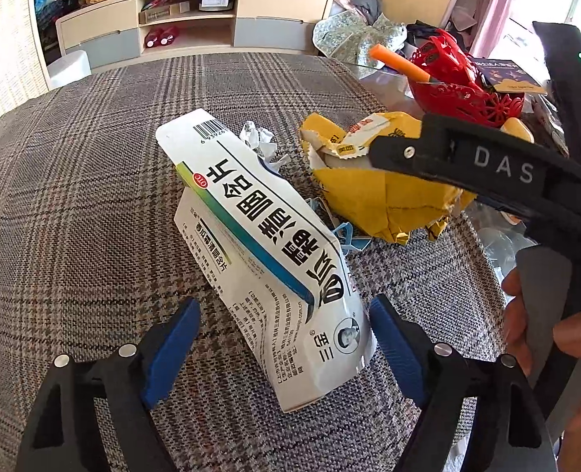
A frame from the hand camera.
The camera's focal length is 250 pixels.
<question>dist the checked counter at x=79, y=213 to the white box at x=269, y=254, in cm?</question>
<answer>around 16.2 cm</answer>
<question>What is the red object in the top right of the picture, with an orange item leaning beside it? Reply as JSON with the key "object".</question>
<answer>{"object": "red basket"}</answer>
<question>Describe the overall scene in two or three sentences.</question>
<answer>A black gripper with blue pads reaches over a surface covered in dark checked fabric, where a crumpled white box with Chinese writing lies next to a crumpled yellow wrapper. A red basket and other clutter sit at the upper right, and a low cabinet with red shoes on it stands in the background. Part of a person's hand shows at the right edge.</answer>
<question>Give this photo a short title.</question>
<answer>Gripper Over a Crumpled Medicine Box</answer>
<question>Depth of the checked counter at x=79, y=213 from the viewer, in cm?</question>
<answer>around 14.6 cm</answer>
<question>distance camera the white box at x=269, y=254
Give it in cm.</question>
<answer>around 10.3 cm</answer>
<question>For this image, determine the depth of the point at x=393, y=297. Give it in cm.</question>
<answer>around 16.2 cm</answer>
